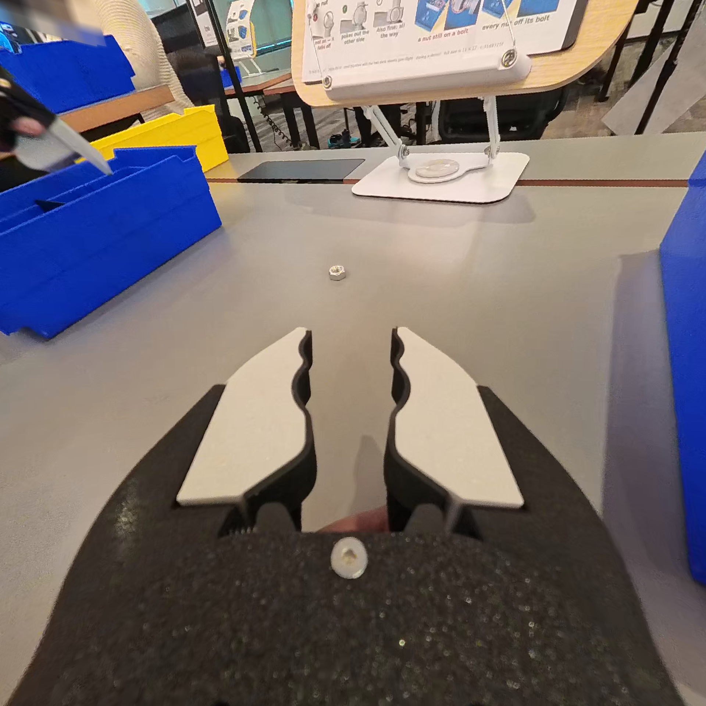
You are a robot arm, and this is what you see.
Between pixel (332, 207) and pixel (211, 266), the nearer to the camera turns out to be pixel (211, 266).
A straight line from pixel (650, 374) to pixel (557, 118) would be 362.7 centimetres long.
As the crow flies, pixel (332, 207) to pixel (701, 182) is 36.9 centimetres.
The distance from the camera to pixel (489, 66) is 25.6 centimetres.
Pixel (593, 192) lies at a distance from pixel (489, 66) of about 18.9 centimetres.
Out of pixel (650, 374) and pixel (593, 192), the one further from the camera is pixel (593, 192).
